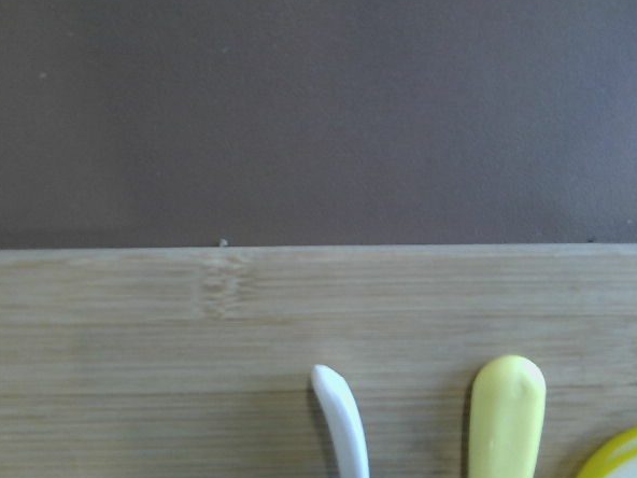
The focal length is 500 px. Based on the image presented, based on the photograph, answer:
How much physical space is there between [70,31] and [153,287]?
3.24 inches

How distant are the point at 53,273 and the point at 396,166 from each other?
10.8 cm

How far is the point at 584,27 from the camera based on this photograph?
15.9cm

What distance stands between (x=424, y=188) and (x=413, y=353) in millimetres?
52

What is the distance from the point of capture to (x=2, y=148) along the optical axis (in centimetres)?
15.3

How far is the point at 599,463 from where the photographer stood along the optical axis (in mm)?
148

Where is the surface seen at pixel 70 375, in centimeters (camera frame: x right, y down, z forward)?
(-7.2, 4.0, 14.4)

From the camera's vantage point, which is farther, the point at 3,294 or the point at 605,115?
the point at 605,115

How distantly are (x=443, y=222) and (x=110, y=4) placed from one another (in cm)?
12.3

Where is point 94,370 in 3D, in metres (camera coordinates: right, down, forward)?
(-0.065, 0.038, 0.144)

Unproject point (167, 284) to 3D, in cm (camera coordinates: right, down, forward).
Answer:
(-4.4, 1.3, 14.3)

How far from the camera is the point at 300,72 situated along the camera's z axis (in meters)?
0.155

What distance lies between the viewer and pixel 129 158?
15.5cm

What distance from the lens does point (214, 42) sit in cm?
15.3

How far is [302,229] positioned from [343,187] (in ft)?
0.062

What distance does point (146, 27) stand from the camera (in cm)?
15.1

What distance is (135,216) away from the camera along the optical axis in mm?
156

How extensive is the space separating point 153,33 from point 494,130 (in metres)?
0.111

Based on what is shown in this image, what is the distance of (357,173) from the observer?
15.9 cm
